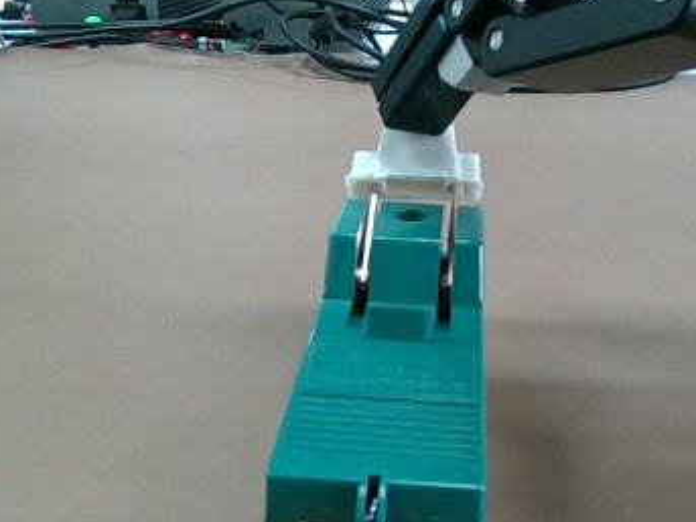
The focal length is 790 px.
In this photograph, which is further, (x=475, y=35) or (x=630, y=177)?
(x=630, y=177)

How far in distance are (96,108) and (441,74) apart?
36.0cm

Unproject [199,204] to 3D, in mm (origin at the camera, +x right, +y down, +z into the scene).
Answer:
(-66, -25, 364)

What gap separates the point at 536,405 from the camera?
0.708 ft

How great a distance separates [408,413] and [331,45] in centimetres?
52.8

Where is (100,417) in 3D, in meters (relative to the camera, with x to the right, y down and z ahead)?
(-0.067, 0.043, 0.218)

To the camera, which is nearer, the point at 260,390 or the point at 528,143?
the point at 260,390

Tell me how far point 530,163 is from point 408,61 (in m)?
0.20

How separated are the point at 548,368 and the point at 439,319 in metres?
0.05

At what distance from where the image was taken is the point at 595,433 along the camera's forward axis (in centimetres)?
20.3

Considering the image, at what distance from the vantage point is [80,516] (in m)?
0.18

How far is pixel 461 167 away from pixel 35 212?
8.27 inches

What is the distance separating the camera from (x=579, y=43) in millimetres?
167

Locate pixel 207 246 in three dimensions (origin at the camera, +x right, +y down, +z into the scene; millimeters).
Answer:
(-55, -5, 321)

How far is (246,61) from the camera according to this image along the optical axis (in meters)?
0.65

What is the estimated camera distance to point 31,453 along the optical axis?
204mm

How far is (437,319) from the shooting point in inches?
8.09

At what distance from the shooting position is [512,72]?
0.18 meters

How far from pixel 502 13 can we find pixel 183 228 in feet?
0.60

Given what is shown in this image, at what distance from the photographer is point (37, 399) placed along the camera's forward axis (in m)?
0.23

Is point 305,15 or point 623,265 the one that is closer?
point 623,265

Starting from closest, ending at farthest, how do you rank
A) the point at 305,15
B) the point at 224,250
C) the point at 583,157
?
the point at 224,250 < the point at 583,157 < the point at 305,15

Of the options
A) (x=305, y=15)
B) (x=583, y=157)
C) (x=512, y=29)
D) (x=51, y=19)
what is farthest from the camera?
(x=51, y=19)
